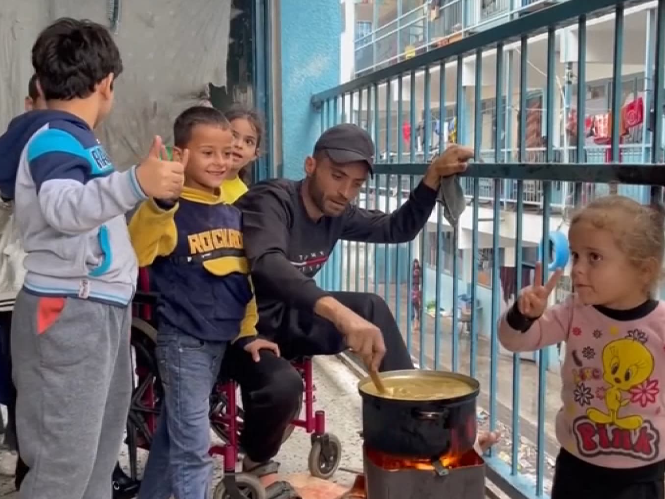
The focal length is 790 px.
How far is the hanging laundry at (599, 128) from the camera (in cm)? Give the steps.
Endpoints: (598, 114), (598, 144)
Physical span ≈ 31.4 cm
Span in pixels = 144 - 114 = 30 px
Distance = focal length · physical span / span in pixels = 790 · 31.4 / 30 = 826.9 cm
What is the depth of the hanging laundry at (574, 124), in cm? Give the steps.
Endpoints: (573, 108), (573, 145)
Physical span ≈ 35.8 cm
Span in pixels = 145 - 108 = 37 px
Distance = focal length · physical span / span in pixels = 790 · 35.8 / 37 = 764.4 cm
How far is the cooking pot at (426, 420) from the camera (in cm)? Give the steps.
Endpoints: (361, 414), (476, 415)
Physical span ≈ 24.9 cm
Span in pixels = √((476 - 361)² + (415 - 414)²) = 115 px
Distance = focal length · physical span / span in pixels = 790 · 24.9 / 115 = 171.1 cm
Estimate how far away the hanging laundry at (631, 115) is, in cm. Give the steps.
Endpoints: (641, 96), (622, 133)
Physical span ≈ 29.4 cm
Span in pixels = √((641 - 622)² + (133 - 96)²) = 42 px
Distance = focal length · physical span / span in pixels = 790 · 29.4 / 42 = 553.0 cm
